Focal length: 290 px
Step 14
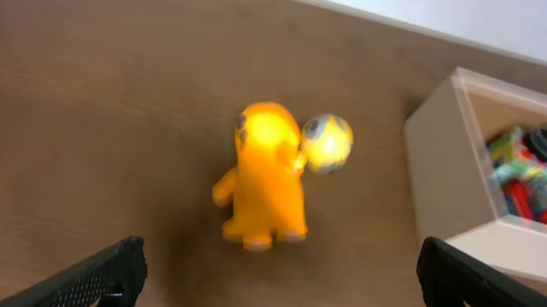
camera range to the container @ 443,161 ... 306 mm
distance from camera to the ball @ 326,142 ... 297 mm
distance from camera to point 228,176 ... 305 mm
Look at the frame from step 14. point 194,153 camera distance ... 318 mm
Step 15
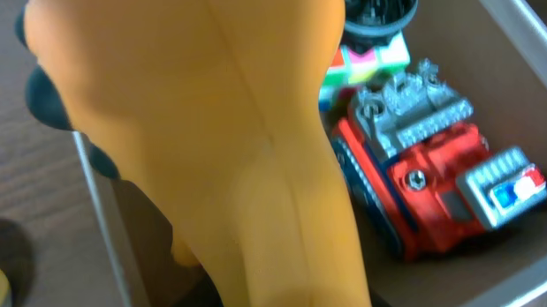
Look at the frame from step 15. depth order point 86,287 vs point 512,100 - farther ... point 86,287
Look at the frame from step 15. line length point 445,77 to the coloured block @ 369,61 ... 48 mm
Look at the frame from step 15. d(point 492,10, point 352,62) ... 64 mm
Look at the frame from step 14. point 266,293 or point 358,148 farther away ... point 358,148
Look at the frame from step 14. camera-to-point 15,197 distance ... 257 mm
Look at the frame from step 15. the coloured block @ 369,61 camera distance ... 155 mm
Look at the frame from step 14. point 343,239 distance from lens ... 301 mm
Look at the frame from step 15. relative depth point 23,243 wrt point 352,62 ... 35 mm
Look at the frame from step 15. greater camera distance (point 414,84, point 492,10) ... point 414,84
